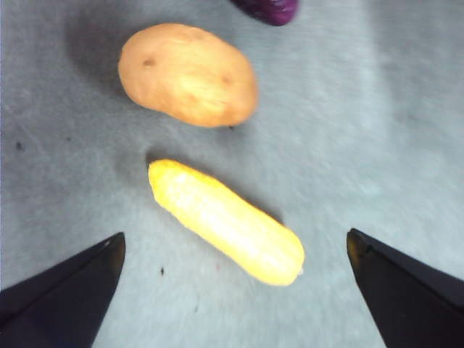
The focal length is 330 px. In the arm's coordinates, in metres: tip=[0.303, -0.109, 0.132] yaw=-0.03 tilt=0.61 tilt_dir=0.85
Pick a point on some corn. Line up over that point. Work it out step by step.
Corn: pixel (225, 221)
Spot straight below the gripper: (171, 226)
Offset right in the picture ~ 0.029 m
Offset up in the picture ~ 0.004 m
Picture right, in the arm's axes = (cos(yaw), sin(yaw)) = (cos(-0.03), sin(-0.03)) = (1.000, -0.030)
Picture up, in the arm's axes = (-sin(yaw), cos(yaw)) = (0.030, 1.000)
Move = offset right * picture right + offset up * picture up = 0.029 * (1.000, -0.030) + 0.004 * (0.030, 1.000) = (0.029, 0.003) m
Target = tip + move = (0.303, -0.109) + (0.029, 0.003) = (0.332, -0.106) m
Length of the move = sqrt(0.029**2 + 0.003**2) = 0.029 m
Lined up before moving (within 0.02 m)? 0.029 >= 0.02, so no
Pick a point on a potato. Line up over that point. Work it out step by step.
Potato: pixel (189, 75)
Spot straight below the gripper: (171, 226)
Offset right in the picture ~ -0.002 m
Offset up in the picture ~ 0.094 m
Picture right, in the arm's axes = (cos(yaw), sin(yaw)) = (cos(-0.03), sin(-0.03)) = (1.000, -0.030)
Picture up, in the arm's axes = (-sin(yaw), cos(yaw)) = (0.030, 1.000)
Move = offset right * picture right + offset up * picture up = -0.002 * (1.000, -0.030) + 0.094 * (0.030, 1.000) = (0.001, 0.094) m
Target = tip + move = (0.303, -0.109) + (0.001, 0.094) = (0.304, -0.015) m
Length of the move = sqrt(0.001**2 + 0.094**2) = 0.094 m
Lined up before moving (within 0.02 m)? 0.094 >= 0.02, so no
